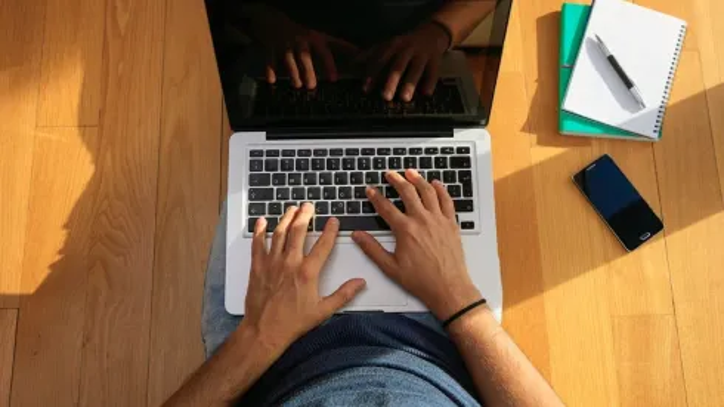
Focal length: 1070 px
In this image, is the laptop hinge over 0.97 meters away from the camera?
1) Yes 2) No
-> 1
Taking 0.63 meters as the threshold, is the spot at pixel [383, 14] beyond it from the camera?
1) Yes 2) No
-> 1
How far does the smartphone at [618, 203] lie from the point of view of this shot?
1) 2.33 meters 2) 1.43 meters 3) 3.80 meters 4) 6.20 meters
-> 2
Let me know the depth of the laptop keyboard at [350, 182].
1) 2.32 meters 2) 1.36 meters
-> 2
